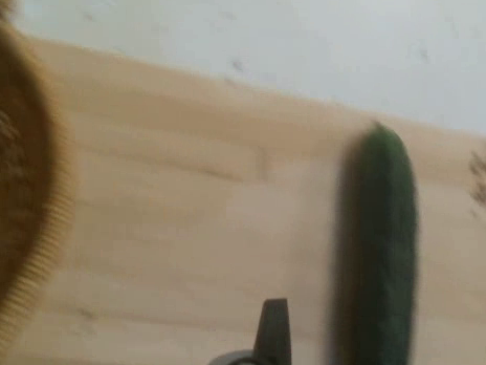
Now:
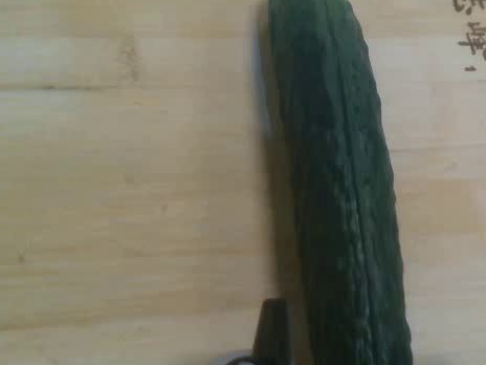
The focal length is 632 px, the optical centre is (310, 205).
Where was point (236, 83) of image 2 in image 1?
[326, 192]
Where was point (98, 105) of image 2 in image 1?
[240, 190]
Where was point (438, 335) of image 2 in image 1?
out of view
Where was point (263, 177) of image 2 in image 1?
[334, 258]
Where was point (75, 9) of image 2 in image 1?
[234, 124]
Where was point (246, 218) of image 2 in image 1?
[320, 283]
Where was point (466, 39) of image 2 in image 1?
[475, 193]
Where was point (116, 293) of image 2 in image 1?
[235, 315]
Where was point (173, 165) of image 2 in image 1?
[280, 239]
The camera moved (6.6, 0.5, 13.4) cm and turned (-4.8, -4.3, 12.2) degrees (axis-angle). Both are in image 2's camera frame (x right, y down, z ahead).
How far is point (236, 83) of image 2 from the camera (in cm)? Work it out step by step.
Match in image 1: (326, 192)
Lens distortion: small
Without the rotation = (326, 192) rotated by (4.8, 4.3, -12.2) degrees = (365, 131)
Disparity in x = 365 - 236 = 129 px
Pixels from centre = 365 - 310 = 55 px
Depth = (focal length * move right - pixels from centre * move ahead) / disparity = (632 * 6.6 - 55 * 13.4) / 129 = (4171.2 - 737) / 129 = 3434.2 / 129 = 26.6 cm
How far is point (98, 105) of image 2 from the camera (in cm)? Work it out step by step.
Match in image 1: (240, 190)
Lens distortion: small
Without the rotation = (240, 190) rotated by (4.8, 4.3, -12.2) degrees = (280, 148)
Disparity in x = 280 - 98 = 182 px
Pixels from centre = 280 - 310 = -30 px
Depth = (focal length * move right - pixels from centre * move ahead) / disparity = (632 * 6.6 - (-30) * 13.4) / 182 = (4171.2 - (-402)) / 182 = 4573.2 / 182 = 25.1 cm
